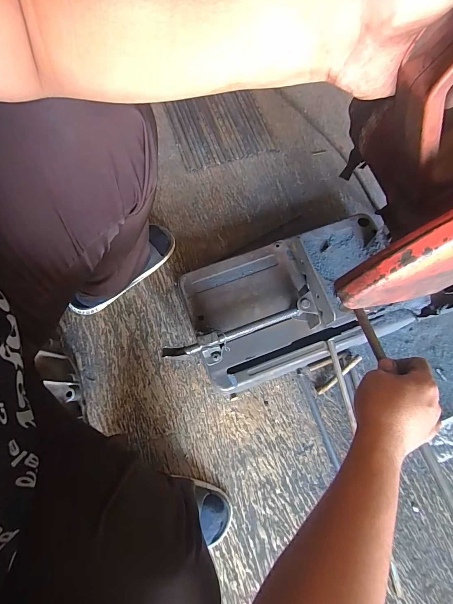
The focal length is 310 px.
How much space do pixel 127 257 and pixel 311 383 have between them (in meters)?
0.437

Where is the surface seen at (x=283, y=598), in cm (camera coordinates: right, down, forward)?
(4.3, 22.6, 23.1)

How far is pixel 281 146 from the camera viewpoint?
808 millimetres

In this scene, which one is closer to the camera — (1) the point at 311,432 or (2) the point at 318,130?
(1) the point at 311,432

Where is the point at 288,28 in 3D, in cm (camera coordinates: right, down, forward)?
(3.4, -15.1, 17.4)

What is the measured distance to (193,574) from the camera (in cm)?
19.7

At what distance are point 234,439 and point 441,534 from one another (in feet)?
1.338

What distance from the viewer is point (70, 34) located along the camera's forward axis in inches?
7.96

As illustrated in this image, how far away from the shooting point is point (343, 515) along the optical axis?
0.253m

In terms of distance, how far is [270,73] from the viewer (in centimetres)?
19.8

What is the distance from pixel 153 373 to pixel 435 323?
0.620 m

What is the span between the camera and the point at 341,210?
756mm

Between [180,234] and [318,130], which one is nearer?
[180,234]

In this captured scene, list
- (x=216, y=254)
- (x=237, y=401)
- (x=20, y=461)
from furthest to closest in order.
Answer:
(x=216, y=254) > (x=237, y=401) > (x=20, y=461)

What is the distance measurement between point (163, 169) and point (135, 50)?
61.3 cm

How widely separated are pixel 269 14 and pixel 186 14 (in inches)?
1.93

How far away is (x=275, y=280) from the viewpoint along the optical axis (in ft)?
2.074

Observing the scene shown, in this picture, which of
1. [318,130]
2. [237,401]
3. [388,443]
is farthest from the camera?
[318,130]

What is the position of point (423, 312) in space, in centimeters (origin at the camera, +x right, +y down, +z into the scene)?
(36.7, 2.0, 58.0)

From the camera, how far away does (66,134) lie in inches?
11.03

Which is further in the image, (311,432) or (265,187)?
(265,187)

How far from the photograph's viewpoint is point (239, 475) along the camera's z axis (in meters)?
0.592

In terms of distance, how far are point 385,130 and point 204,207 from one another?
46.3 centimetres
